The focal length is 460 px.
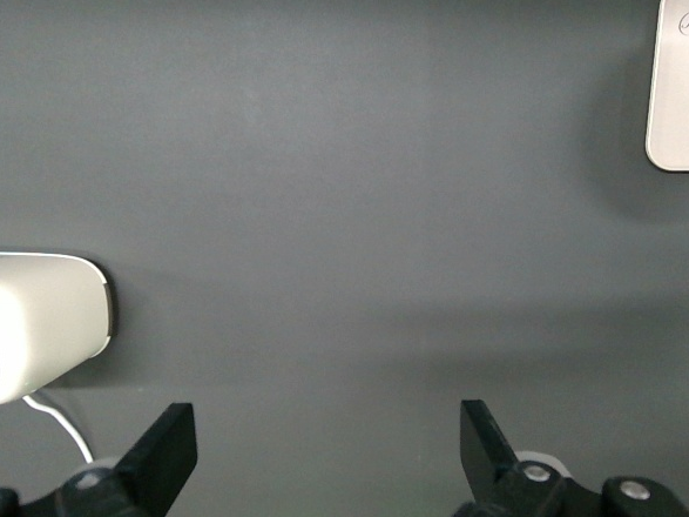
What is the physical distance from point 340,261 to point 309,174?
115 millimetres

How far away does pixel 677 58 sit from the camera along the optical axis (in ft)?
1.722

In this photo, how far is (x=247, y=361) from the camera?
23.87 inches

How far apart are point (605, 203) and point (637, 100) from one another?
0.128m

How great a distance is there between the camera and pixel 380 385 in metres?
0.604

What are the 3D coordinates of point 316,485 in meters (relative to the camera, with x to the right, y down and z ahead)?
(-0.039, 0.316, 0.631)

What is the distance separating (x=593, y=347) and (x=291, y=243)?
0.416m

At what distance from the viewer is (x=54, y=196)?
581 mm

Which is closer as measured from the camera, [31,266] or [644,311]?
[31,266]

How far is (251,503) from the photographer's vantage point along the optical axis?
639mm

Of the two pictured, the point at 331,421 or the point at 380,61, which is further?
the point at 331,421

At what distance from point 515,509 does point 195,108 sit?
1.852ft

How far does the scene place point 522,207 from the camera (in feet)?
1.837

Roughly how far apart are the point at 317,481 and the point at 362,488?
0.206 ft

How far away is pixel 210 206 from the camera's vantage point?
22.66 inches

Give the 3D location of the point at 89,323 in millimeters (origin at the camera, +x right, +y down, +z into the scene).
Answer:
(-301, 77, 543)

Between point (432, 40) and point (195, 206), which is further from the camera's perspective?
point (195, 206)

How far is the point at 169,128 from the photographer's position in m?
0.562

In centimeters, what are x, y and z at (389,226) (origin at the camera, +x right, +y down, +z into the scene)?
(5.6, -4.0, 57.0)

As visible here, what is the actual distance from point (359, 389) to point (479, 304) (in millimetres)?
193

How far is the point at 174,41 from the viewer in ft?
1.791
